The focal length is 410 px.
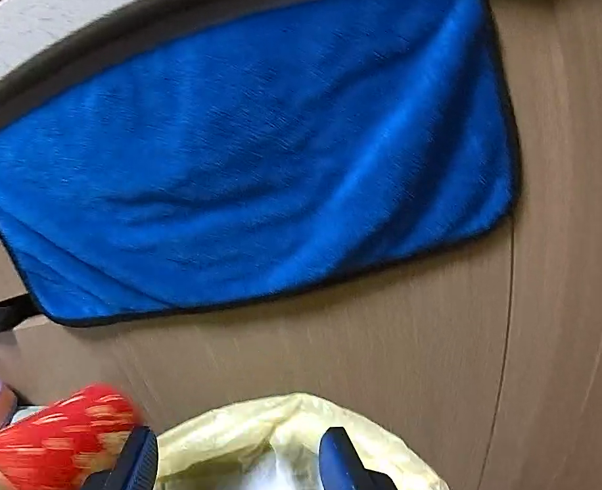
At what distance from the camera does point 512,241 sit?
0.802 feet

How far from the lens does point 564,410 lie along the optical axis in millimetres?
256

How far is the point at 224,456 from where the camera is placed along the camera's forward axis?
248 millimetres

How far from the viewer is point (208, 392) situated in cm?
30.7

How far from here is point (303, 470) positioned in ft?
0.781

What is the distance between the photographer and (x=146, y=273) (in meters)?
0.257

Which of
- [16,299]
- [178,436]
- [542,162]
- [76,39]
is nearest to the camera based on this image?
[76,39]

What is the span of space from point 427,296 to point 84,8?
0.277 metres

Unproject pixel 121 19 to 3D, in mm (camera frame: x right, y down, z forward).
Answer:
(-94, -137, 192)

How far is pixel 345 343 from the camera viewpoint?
283mm

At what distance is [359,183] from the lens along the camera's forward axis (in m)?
0.227

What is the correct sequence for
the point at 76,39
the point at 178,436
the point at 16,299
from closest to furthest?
the point at 76,39 → the point at 178,436 → the point at 16,299

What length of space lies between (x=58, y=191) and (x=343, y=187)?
183mm

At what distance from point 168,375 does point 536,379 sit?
1.024ft

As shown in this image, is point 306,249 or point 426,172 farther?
point 306,249

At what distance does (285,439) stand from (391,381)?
0.096 m

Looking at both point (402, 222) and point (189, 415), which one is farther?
point (189, 415)

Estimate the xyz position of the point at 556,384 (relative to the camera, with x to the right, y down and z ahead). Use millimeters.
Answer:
(215, 98, 270)

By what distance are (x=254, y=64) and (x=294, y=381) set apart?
22.5cm

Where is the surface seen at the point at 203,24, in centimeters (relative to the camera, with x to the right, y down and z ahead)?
(-4.8, -12.8, 20.0)

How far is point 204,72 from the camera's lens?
8.16 inches

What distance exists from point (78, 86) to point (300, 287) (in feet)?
0.627

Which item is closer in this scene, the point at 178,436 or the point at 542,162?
the point at 542,162
